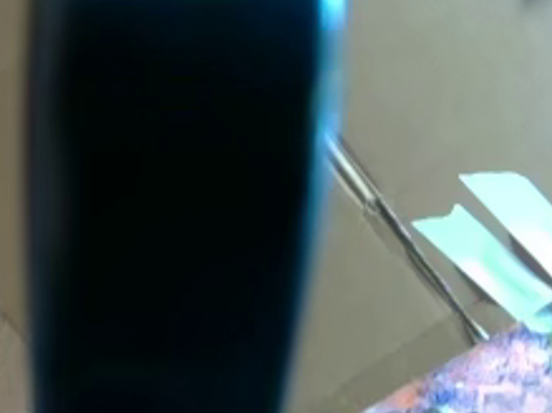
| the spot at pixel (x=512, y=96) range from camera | 37.6 inches |
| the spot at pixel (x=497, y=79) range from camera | 37.4 inches |
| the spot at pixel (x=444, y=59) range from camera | 36.9 inches |
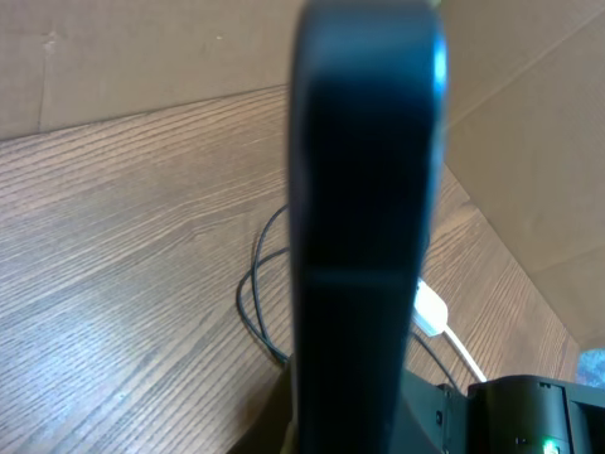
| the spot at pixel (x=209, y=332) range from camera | 17.3 inches |
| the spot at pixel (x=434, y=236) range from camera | 30.1 inches |
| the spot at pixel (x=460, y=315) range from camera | 27.4 inches |
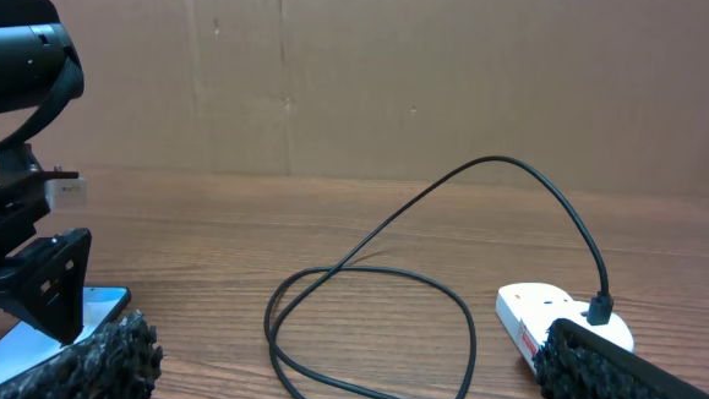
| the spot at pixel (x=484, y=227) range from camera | 19.8 inches |
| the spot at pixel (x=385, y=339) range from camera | 13.2 inches |
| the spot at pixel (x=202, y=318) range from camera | 14.1 inches |
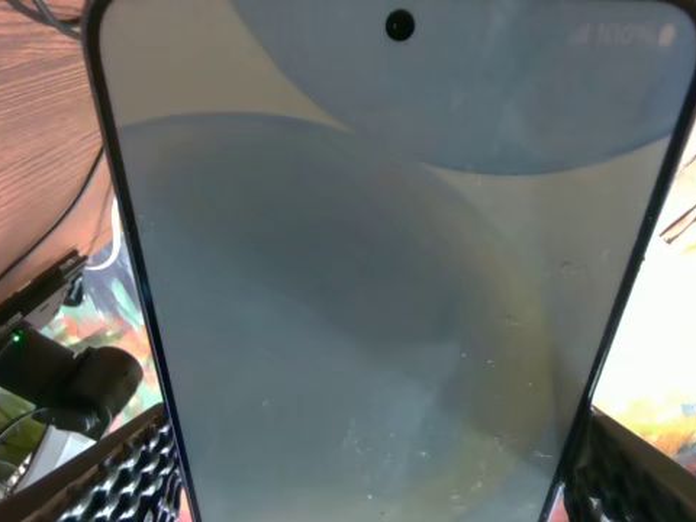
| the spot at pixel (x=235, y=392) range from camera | 3.2 inches |
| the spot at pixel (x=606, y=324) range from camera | 2.8 inches |
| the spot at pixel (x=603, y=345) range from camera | 2.9 inches |
